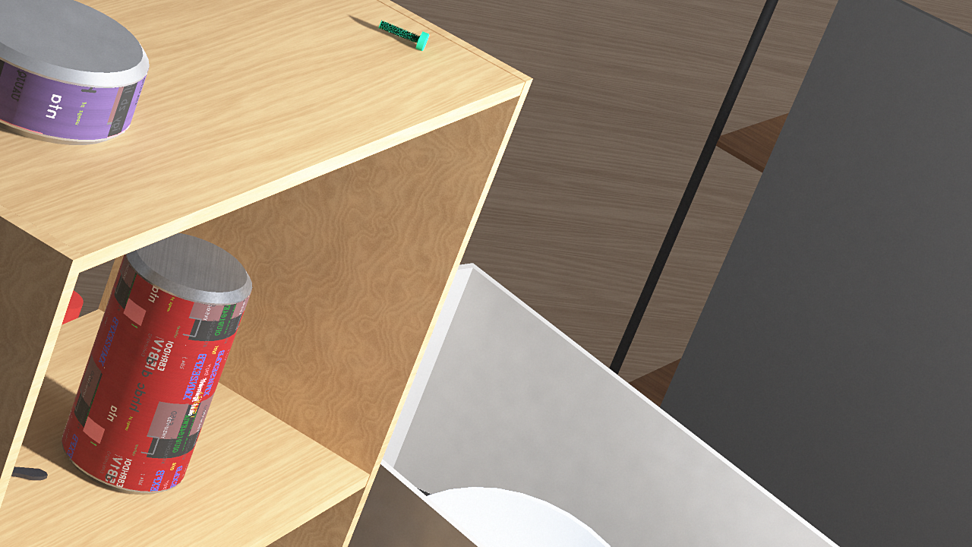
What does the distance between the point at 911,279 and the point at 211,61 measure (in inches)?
25.85

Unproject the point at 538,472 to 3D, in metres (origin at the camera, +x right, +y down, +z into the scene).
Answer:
(0.035, 0.132, 1.931)

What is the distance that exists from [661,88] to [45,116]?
474.8cm

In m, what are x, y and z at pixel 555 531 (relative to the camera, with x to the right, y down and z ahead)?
(0.044, 0.162, 1.835)

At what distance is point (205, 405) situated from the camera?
1.477 metres

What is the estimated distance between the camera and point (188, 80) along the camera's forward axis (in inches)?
52.67

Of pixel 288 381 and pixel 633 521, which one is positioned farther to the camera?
pixel 633 521

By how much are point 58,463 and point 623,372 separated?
3.228 metres

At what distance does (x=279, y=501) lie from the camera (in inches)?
60.21

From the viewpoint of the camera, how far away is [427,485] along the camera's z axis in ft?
6.558

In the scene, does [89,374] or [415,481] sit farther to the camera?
[415,481]

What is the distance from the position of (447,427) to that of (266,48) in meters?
0.619

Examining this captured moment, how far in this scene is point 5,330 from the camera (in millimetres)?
1163

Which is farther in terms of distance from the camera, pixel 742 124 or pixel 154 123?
pixel 742 124

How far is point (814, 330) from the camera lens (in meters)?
1.910

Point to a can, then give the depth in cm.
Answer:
(156, 364), 144.6 cm

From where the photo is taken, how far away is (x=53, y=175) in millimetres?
1201

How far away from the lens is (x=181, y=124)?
1.291 metres
